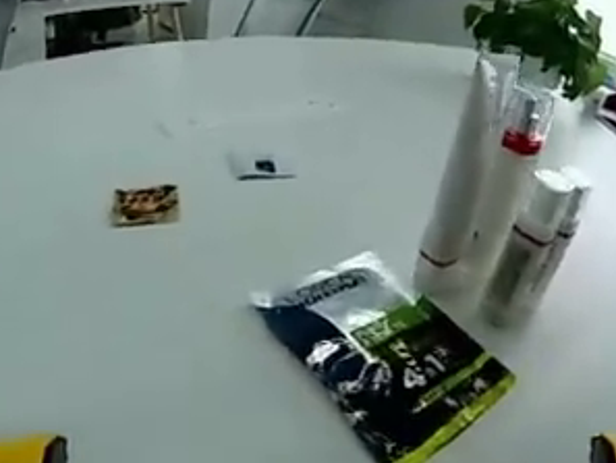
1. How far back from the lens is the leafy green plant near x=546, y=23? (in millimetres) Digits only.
821
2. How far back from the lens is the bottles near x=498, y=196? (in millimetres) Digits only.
312
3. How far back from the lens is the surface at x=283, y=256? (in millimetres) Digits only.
357
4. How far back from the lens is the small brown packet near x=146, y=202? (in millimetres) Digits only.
400
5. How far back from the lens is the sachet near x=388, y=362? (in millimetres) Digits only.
270
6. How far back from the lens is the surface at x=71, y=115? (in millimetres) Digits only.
573
